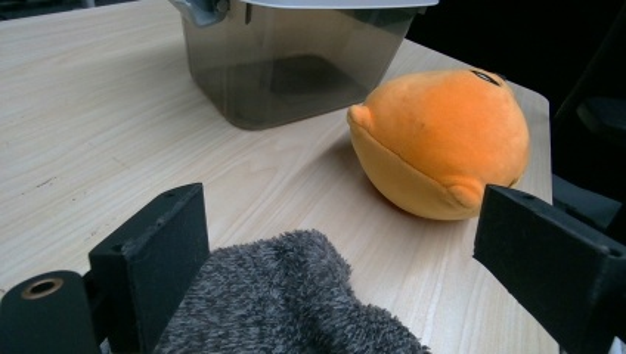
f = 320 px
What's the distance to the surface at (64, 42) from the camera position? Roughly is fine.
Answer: 35 cm or so.
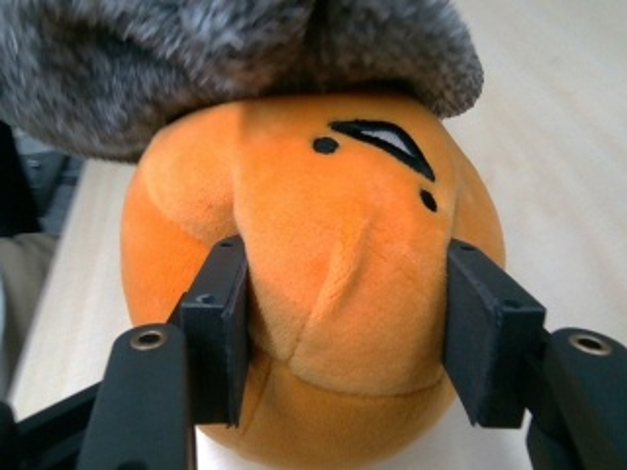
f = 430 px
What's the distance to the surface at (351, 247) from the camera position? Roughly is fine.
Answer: 8 cm or so.
